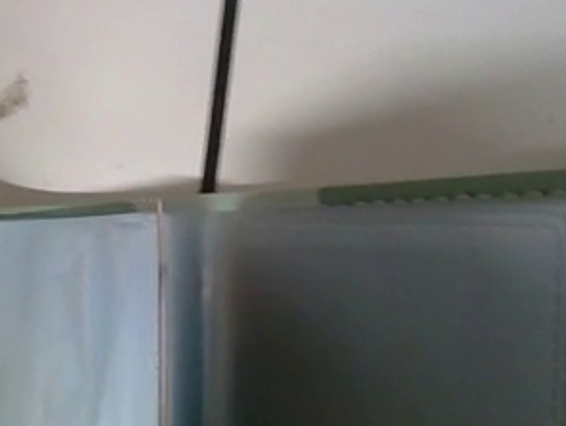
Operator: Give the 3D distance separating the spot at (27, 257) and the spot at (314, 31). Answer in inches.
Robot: About 2.9 inches.
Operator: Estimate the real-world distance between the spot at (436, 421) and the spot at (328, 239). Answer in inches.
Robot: About 1.2 inches.
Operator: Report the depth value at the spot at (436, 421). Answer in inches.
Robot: About 4.2 inches.
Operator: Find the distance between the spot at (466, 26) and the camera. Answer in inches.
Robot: About 4.5 inches.
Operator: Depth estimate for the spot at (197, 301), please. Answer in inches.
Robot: About 5.1 inches.
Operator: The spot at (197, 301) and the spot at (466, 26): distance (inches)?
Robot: About 2.3 inches.
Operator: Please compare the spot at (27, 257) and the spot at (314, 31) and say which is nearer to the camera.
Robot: The spot at (314, 31).
